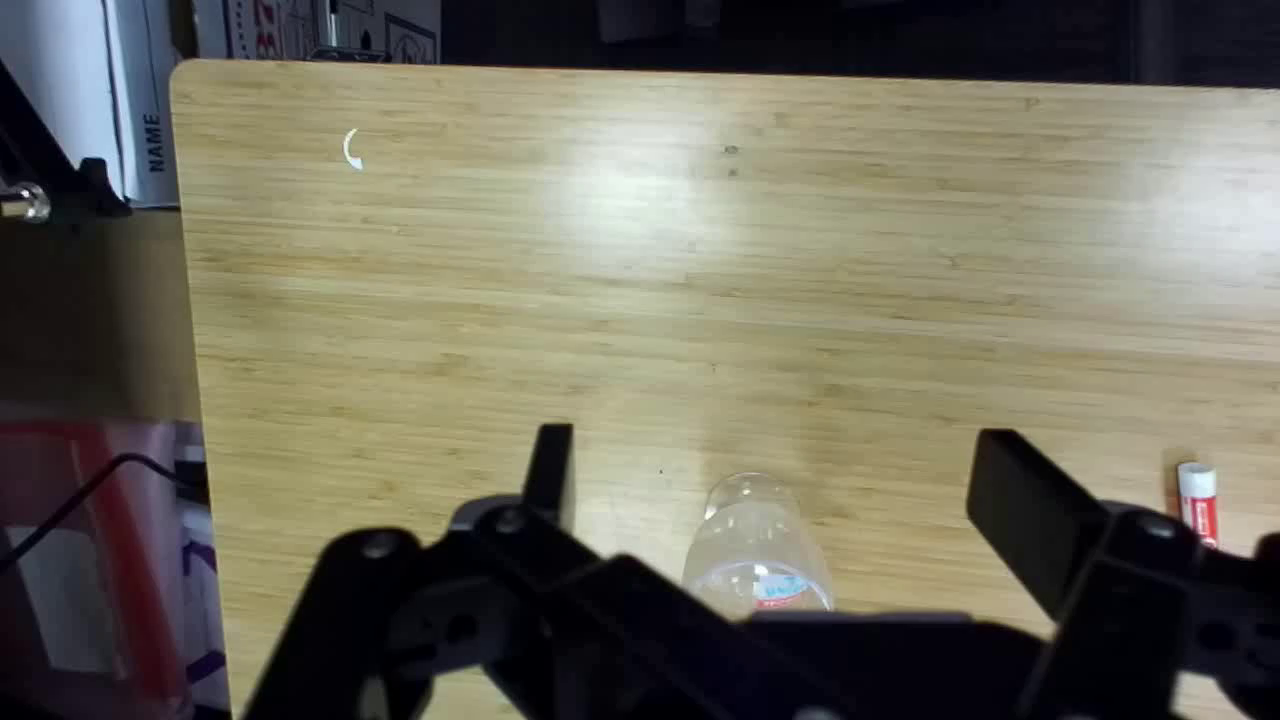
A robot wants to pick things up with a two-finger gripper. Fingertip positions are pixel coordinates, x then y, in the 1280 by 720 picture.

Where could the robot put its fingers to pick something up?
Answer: [[1151, 489], [1219, 482]]

